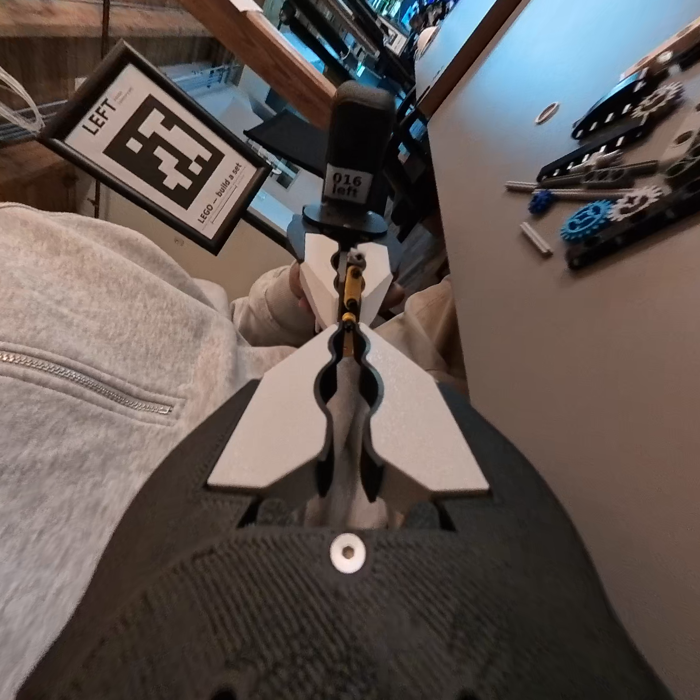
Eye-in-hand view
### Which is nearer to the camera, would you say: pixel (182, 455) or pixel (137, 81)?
pixel (182, 455)

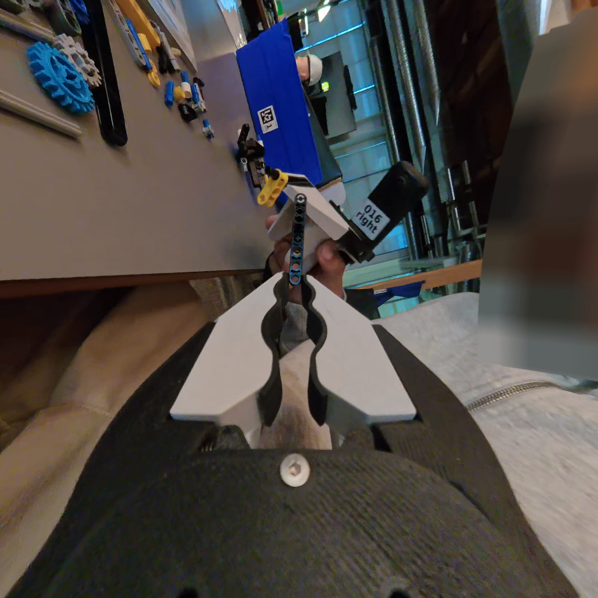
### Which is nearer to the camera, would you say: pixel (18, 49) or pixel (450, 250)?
pixel (18, 49)

